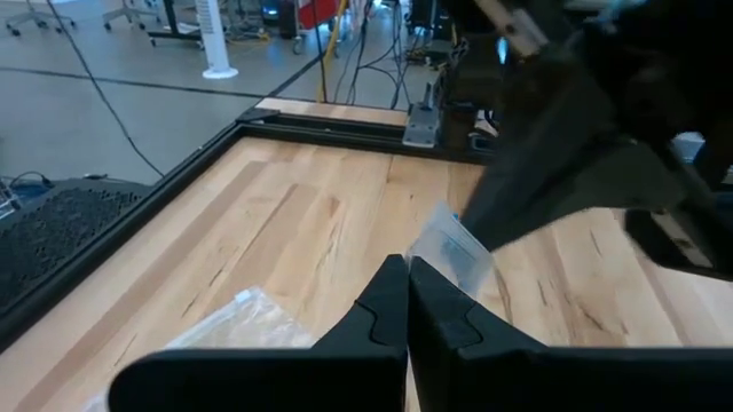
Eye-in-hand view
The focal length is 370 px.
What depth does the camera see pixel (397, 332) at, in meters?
about 0.062 meters
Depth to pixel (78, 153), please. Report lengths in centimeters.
about 201.4 centimeters
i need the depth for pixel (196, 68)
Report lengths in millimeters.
about 3309 millimeters
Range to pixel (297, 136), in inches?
about 24.9 inches
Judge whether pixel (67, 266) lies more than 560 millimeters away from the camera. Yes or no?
no
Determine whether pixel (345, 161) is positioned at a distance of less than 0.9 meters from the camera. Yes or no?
yes
